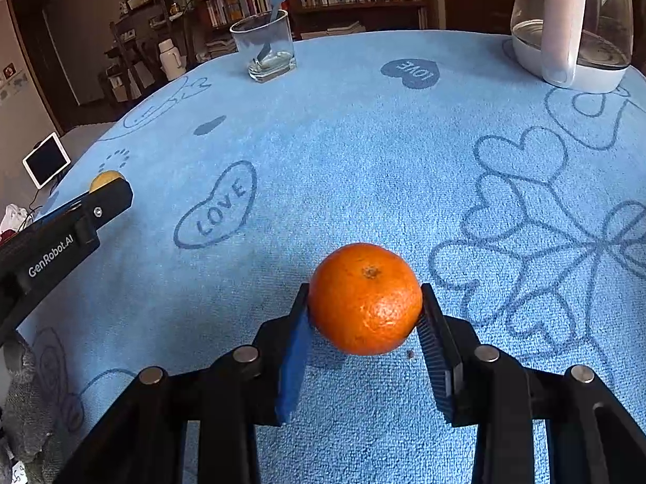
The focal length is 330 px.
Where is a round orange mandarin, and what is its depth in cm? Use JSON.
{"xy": [366, 298], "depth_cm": 9.5}
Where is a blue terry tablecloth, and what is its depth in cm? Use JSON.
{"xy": [367, 141], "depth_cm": 23.9}
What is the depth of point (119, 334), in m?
0.150
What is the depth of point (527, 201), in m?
0.180
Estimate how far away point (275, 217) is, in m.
0.201
